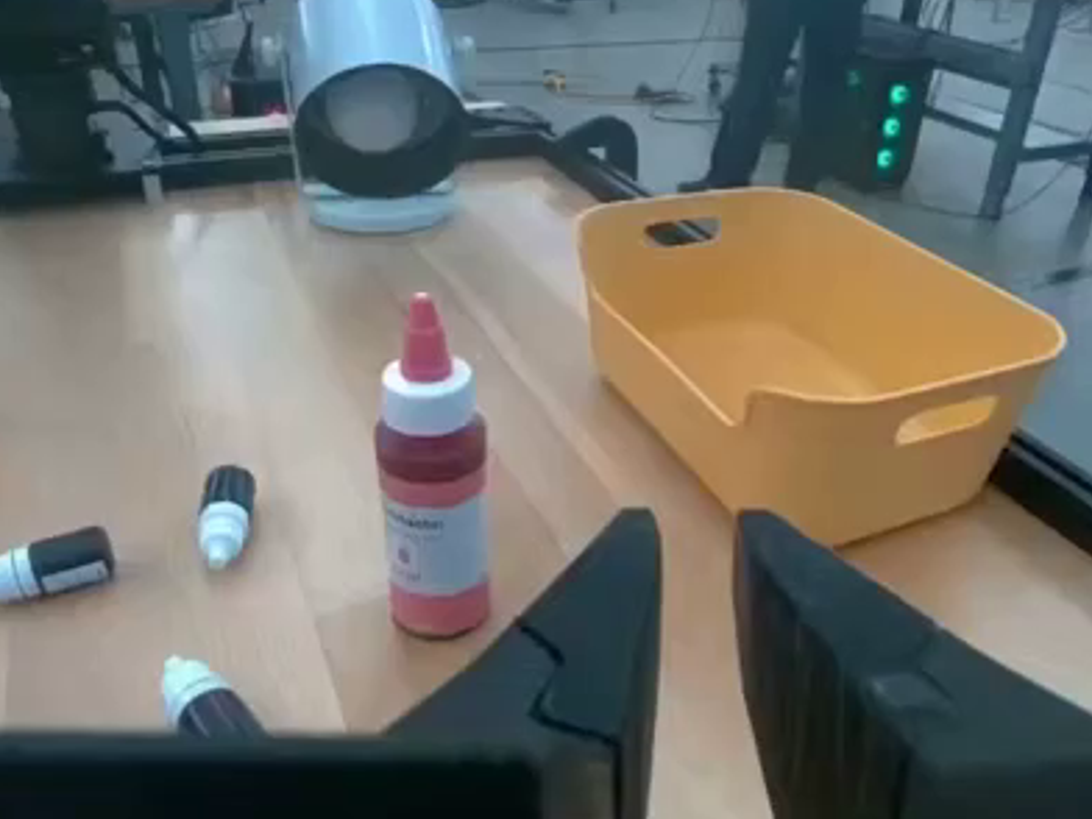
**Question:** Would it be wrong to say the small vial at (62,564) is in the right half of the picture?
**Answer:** yes

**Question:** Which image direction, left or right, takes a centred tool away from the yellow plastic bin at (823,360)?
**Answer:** left

